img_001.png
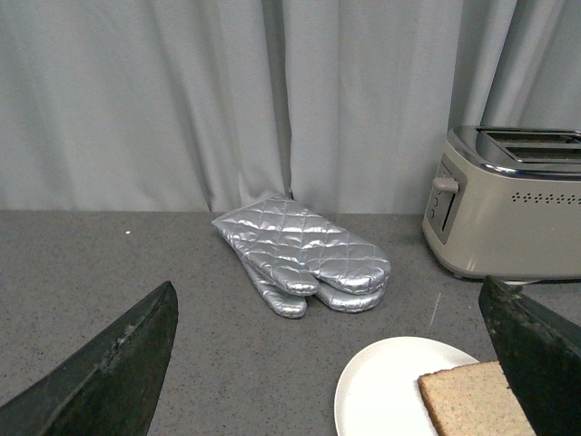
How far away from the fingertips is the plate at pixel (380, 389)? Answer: Something like 32.8 cm.
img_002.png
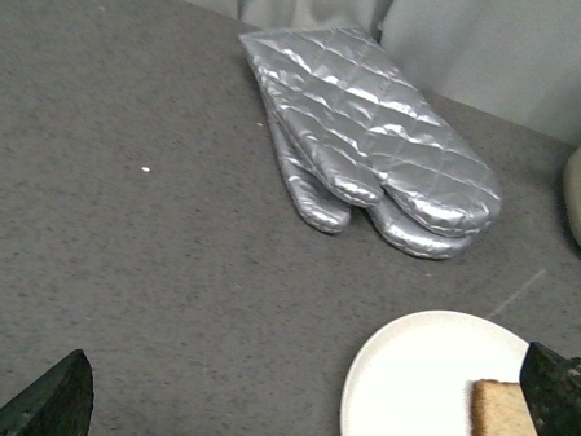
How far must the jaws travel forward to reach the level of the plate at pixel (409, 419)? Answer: About 16.5 cm along the axis.
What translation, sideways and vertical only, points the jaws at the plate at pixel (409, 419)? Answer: 9.3 cm right and 18.8 cm down, roughly.
